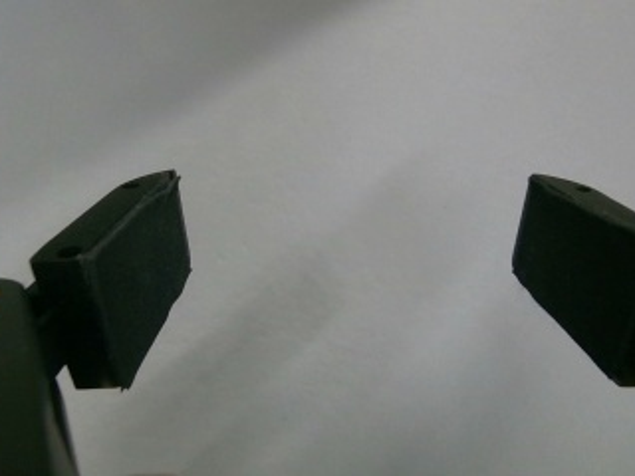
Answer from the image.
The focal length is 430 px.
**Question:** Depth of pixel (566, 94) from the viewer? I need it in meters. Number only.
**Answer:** 0.181

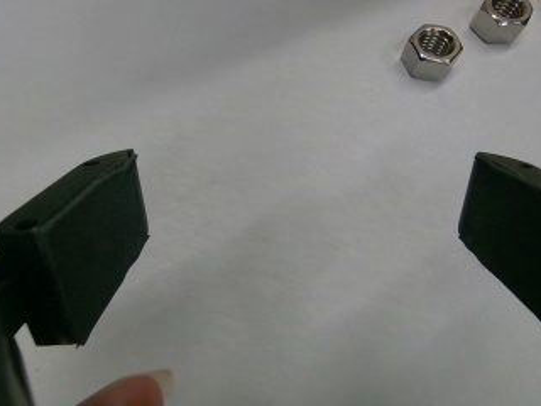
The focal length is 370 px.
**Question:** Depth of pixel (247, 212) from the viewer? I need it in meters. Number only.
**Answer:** 0.141

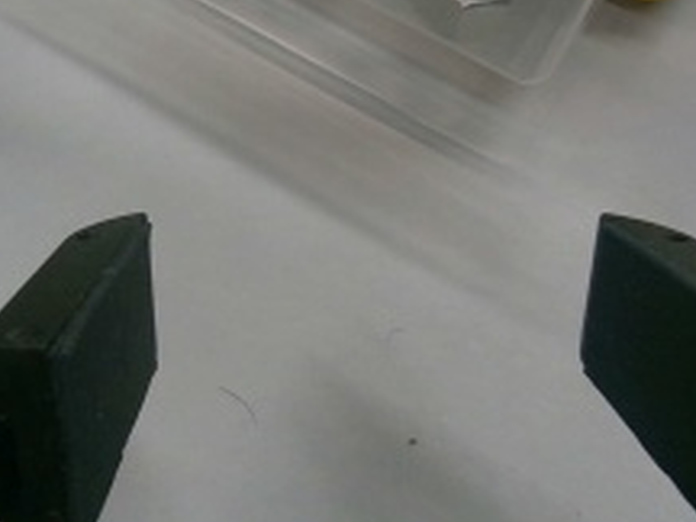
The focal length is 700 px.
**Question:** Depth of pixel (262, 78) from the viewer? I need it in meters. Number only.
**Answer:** 0.185

